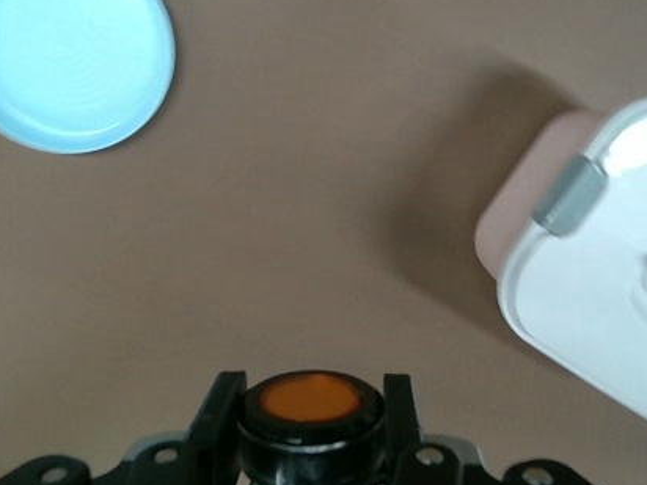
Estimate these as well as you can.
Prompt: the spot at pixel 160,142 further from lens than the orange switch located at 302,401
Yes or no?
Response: Yes

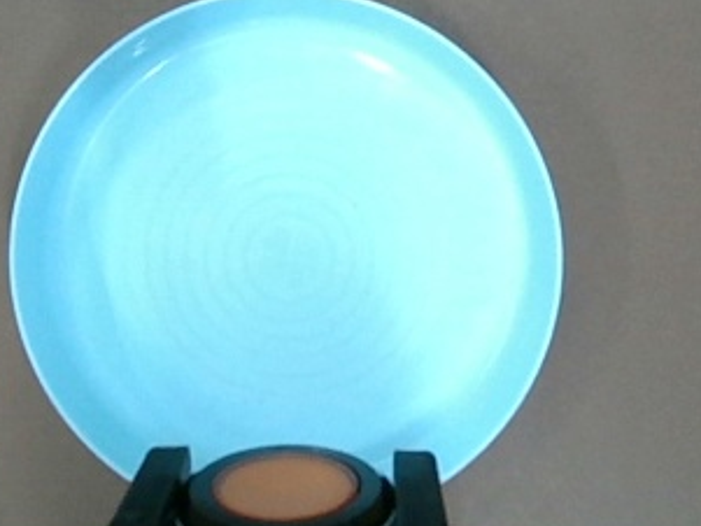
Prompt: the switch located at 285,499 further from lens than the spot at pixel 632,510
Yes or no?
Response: No

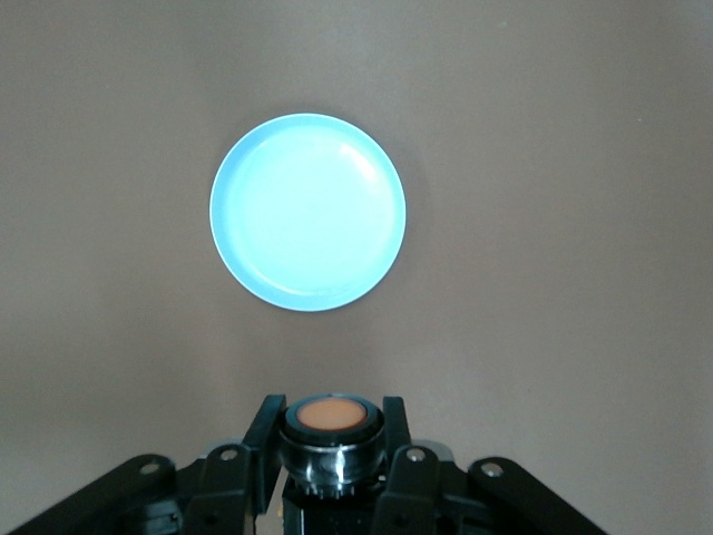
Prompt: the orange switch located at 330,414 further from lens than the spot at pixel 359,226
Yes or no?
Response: No

